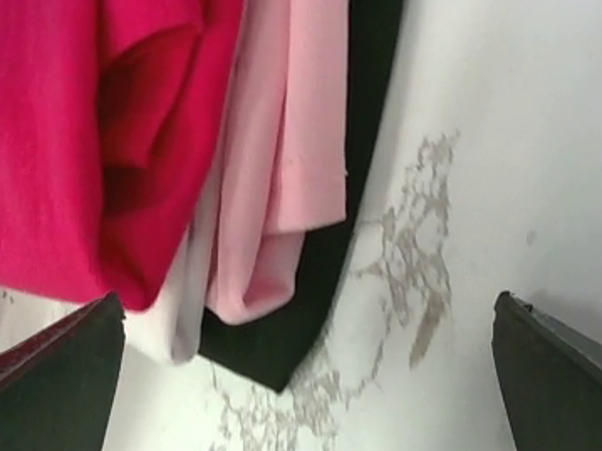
Prompt: From where this photo was taken, how far away is the spot at <123, 193>?
Response: 18.0cm.

Prompt: Which is nearer to us in this shot, the spot at <530, 368> or the spot at <299, 346>?
Response: The spot at <530, 368>.

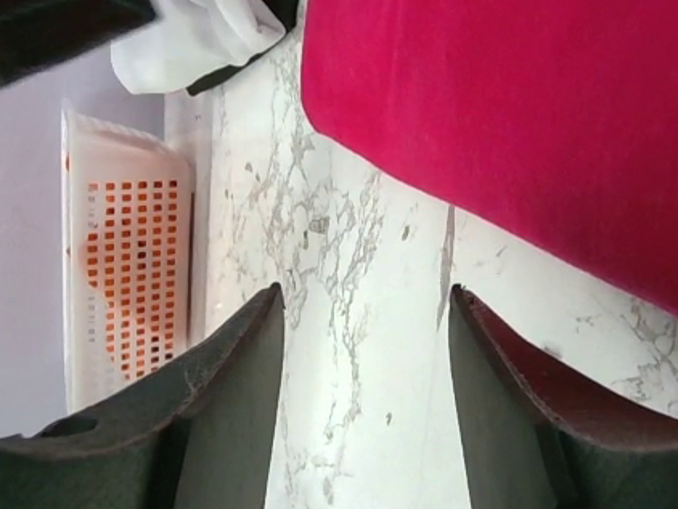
Prompt: From where this photo was taken, how far away is the spot at <640, 85>?
Response: 11.5cm.

Prompt: Which is nearer to us in this shot, the spot at <23, 416> or the spot at <164, 416>?
Response: The spot at <164, 416>.

